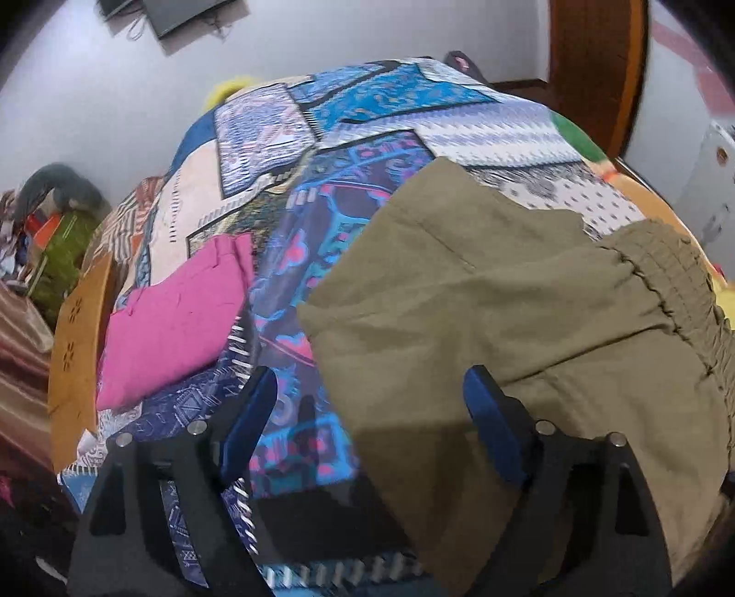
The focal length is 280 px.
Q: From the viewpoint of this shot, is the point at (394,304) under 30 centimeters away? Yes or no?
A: Yes.
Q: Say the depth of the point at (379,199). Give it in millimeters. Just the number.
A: 220
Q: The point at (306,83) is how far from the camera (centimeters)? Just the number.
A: 49.2
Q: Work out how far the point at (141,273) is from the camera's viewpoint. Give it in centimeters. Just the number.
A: 35.6
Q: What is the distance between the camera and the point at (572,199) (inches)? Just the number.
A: 9.1
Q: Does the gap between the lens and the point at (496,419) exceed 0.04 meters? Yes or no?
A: Yes.
